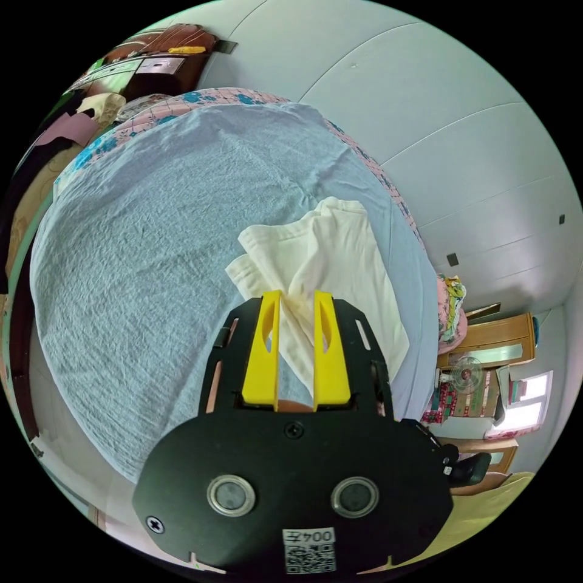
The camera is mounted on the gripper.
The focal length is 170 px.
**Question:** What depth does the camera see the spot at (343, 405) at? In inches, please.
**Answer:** 2.4 inches or so.

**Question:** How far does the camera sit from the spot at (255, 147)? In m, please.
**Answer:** Estimated at 0.293 metres.

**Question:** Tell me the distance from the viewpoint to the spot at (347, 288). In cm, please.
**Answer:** I'd estimate 31.7 centimetres.

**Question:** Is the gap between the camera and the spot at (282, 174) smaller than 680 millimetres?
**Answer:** yes

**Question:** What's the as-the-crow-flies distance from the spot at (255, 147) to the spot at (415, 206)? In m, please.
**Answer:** About 1.359 metres.

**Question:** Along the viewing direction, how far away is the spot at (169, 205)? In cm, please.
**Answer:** Maybe 18.6 centimetres.

